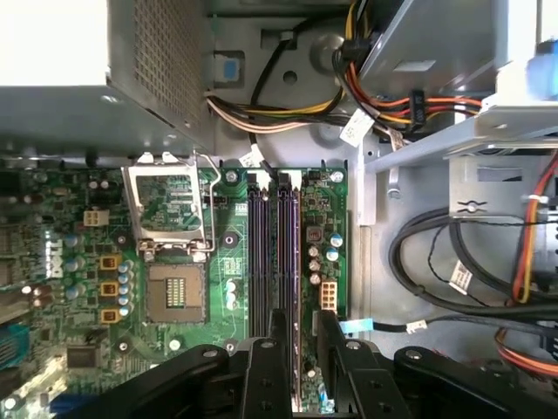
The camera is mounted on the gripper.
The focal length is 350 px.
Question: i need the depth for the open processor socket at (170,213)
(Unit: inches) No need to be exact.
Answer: The camera is 9 in from the open processor socket at (170,213).

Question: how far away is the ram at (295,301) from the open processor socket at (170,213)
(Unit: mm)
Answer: Looks like 104 mm.

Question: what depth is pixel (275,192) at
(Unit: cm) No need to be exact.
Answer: About 23 cm.

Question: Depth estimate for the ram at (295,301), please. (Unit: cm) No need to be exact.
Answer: Depth: 23 cm.

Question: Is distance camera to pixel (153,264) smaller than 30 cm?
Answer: yes

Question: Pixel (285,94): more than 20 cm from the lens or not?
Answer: yes

